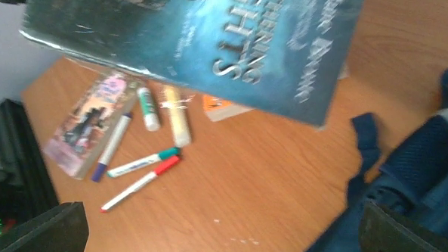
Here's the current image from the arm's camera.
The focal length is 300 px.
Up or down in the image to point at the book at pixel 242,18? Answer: Up.
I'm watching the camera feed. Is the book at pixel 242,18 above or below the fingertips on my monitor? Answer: Above.
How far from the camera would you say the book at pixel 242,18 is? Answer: 19.3 centimetres.
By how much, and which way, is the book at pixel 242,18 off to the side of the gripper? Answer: Right by 1.1 centimetres.
